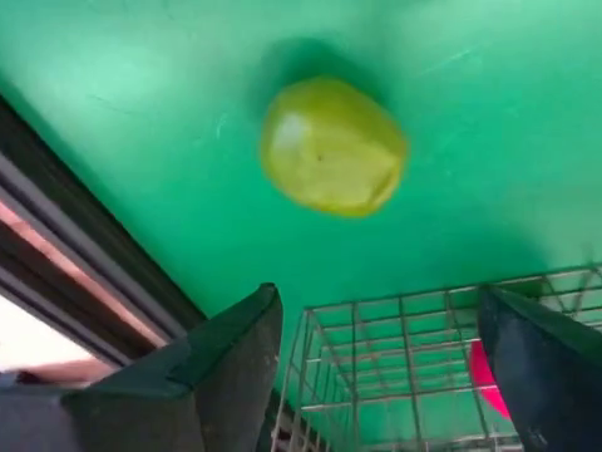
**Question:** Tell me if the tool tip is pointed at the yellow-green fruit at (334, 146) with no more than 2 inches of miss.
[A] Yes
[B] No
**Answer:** [A] Yes

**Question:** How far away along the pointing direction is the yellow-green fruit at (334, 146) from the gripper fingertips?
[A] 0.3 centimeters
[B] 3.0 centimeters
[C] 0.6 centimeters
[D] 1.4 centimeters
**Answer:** [B] 3.0 centimeters

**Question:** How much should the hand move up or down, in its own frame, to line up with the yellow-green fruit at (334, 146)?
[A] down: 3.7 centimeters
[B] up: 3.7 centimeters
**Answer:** [B] up: 3.7 centimeters

